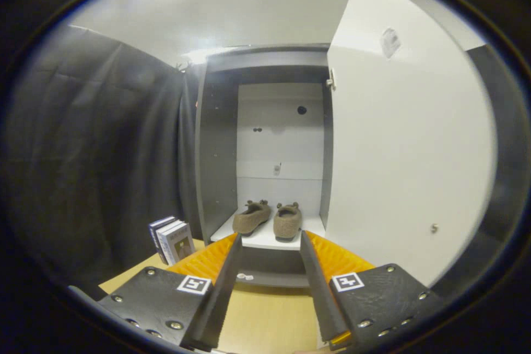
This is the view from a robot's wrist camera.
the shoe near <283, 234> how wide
8.0 centimetres
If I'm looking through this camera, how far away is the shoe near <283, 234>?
46.6 centimetres
